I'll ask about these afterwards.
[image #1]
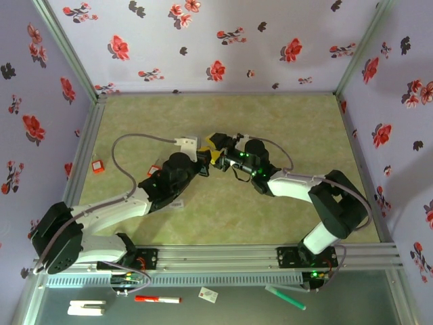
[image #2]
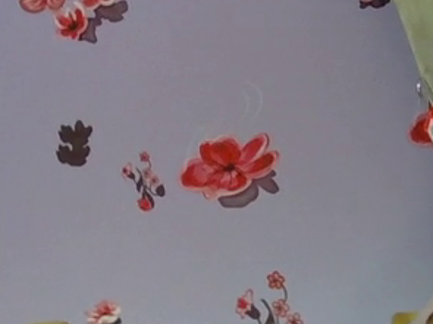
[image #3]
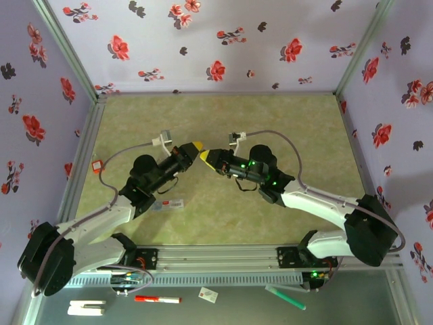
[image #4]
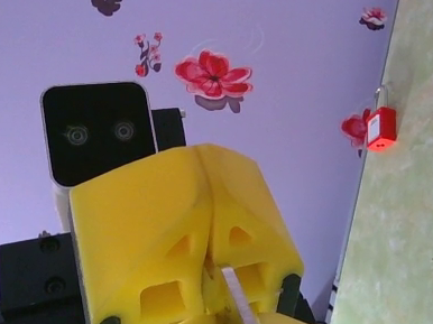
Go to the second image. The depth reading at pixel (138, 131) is 27.5 inches.
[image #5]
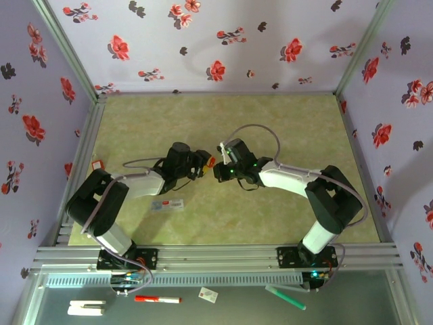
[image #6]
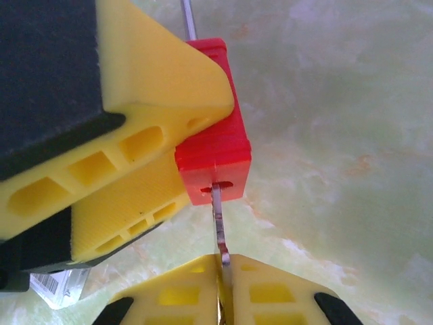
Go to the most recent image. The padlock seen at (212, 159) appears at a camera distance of 2.8 inches.
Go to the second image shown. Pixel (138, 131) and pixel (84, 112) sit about 2.9 inches from each other.
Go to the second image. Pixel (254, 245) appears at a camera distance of 26.8 inches.
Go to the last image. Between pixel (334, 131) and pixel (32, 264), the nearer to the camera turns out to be pixel (32, 264).
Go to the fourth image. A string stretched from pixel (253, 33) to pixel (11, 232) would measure 18.4 inches.
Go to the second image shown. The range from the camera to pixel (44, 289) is 27.5 inches.
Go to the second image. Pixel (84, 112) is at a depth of 27.7 inches.
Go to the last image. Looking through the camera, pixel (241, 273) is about 2.9 inches away.
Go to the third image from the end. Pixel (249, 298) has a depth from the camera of 3.9 inches.
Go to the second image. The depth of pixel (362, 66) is 26.7 inches.
